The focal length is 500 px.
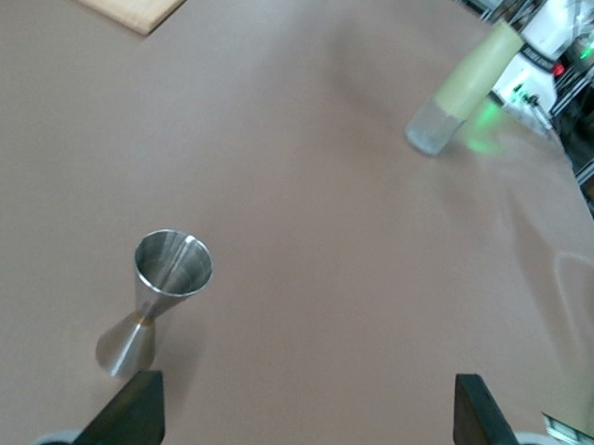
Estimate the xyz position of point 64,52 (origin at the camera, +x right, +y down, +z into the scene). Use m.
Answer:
(-0.255, -0.187, 0.556)

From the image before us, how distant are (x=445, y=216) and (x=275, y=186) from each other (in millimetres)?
280

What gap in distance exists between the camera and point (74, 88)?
0.53 meters

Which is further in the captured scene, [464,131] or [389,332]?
[464,131]

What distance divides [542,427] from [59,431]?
0.47 m

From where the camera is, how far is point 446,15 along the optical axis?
1532mm

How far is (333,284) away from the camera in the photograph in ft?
1.70

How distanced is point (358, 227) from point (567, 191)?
0.67 m

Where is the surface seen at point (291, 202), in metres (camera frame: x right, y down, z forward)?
(-0.006, -0.024, 0.571)

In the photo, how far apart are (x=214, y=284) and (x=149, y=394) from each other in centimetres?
30.6

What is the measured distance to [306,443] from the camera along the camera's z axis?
394mm

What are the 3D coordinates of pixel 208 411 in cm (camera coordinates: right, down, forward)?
(-6.4, 13.8, 37.5)

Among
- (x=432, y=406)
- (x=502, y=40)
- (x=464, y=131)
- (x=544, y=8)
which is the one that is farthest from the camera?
(x=544, y=8)

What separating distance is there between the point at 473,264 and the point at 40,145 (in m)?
0.53

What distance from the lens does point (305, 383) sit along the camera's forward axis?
1.403ft

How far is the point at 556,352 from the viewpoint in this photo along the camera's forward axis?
62.2cm

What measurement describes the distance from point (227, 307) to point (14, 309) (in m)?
0.16

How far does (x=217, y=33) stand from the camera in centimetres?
74.1

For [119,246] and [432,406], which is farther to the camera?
[432,406]

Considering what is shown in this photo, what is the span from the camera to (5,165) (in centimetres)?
43.2

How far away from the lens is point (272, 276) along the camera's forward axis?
488 millimetres

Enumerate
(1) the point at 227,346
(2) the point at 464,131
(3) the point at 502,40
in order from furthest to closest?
(2) the point at 464,131
(3) the point at 502,40
(1) the point at 227,346

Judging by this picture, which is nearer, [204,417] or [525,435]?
[204,417]
